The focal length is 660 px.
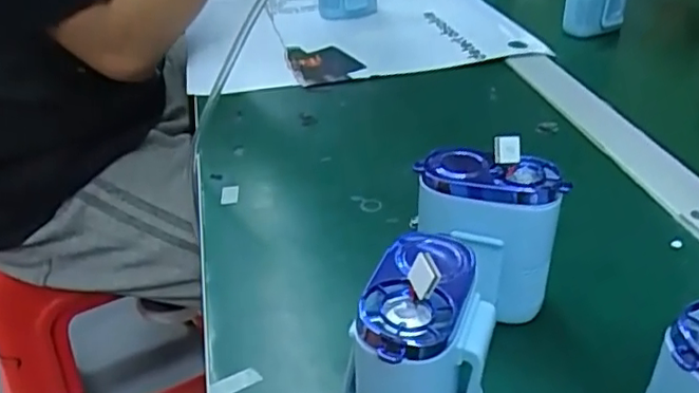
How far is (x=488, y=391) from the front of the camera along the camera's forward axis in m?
0.299

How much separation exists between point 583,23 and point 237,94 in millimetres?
360

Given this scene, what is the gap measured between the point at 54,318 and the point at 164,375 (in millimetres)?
437

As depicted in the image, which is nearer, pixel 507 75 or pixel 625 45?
pixel 507 75

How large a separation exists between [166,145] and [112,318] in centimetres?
71.8

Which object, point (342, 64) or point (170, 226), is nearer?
point (342, 64)

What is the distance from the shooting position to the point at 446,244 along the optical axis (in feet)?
0.885

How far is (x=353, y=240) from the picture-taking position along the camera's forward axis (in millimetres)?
401

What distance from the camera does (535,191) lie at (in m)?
0.308

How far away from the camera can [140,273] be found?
77.5 cm

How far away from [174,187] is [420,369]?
572mm

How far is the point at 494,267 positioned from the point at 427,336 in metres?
0.098

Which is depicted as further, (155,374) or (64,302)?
(155,374)

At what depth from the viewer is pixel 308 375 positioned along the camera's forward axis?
0.324 m

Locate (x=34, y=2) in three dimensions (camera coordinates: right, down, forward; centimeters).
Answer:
(-29.5, -18.2, 62.2)

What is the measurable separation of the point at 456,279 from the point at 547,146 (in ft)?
0.999

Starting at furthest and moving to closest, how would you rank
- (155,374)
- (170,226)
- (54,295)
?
(155,374) → (54,295) → (170,226)

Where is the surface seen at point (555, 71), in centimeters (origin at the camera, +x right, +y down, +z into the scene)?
(20.4, -12.4, 65.8)

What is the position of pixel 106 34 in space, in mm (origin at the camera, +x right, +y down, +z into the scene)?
(-222, -148, 606)

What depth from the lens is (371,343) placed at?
0.238 metres

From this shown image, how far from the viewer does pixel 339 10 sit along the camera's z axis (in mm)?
744

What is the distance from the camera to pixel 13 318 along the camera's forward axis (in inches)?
35.60

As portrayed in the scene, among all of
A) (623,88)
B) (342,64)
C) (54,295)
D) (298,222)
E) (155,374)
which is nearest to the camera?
(298,222)
